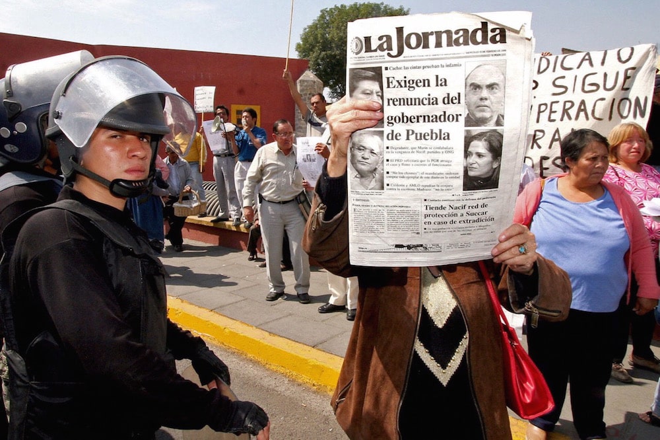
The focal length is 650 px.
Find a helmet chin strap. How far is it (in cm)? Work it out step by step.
Position in the image: (117, 183)
Opposite edges: (71, 167), (148, 189)
Apparent size = √((148 − 71)² + (189 − 167)²) = 80 px
Real size ≈ 17.3 cm
Depth = focal length × real size ÷ apparent size = 650 × 17.3 ÷ 80 = 140.6 cm
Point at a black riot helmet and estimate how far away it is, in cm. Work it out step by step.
Position in the image: (116, 110)
Opposite edges: (49, 123), (191, 106)
Apparent size = √((191 − 49)² + (123 − 106)²) = 143 px
Real size ≈ 31.2 cm
Depth = focal length × real size ÷ apparent size = 650 × 31.2 ÷ 143 = 141.8 cm
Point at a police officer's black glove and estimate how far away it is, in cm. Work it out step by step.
Position in the image: (245, 418)
Opposite edges: (220, 427), (267, 415)
Apparent size = √((267 − 220)² + (427 − 415)²) = 49 px
Real size ≈ 10.3 cm
Depth = focal length × real size ÷ apparent size = 650 × 10.3 ÷ 49 = 136.6 cm
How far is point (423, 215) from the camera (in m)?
1.366
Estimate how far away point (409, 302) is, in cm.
151.9
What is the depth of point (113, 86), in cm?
138.6
